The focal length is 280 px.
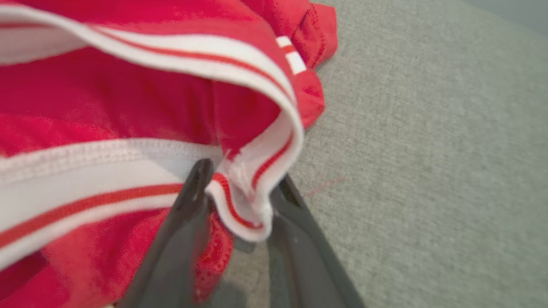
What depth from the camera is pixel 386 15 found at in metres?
0.158

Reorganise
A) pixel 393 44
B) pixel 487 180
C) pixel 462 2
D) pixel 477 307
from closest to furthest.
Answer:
pixel 477 307 → pixel 487 180 → pixel 393 44 → pixel 462 2

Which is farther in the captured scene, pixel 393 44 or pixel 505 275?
pixel 393 44

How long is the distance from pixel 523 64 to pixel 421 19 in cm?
6.0

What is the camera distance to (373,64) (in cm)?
13.2

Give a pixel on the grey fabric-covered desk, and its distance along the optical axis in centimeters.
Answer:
(452,156), 11.3 centimeters

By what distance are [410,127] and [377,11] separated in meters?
0.081

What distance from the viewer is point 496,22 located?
0.605 ft

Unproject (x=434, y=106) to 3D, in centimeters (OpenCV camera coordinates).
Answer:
(6.9, -2.0, 12.6)

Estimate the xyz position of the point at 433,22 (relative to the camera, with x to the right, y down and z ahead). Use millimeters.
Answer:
(91, -76, 166)

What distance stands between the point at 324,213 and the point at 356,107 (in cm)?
4.8

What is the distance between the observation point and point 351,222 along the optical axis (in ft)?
0.301

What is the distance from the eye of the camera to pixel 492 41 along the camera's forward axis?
0.554 feet

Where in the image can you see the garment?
(51, 100)

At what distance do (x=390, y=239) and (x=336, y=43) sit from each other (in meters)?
0.088

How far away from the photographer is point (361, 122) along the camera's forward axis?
0.369 ft

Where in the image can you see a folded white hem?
[255, 208]

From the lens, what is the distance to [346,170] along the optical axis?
0.101 m

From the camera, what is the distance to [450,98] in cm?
13.1
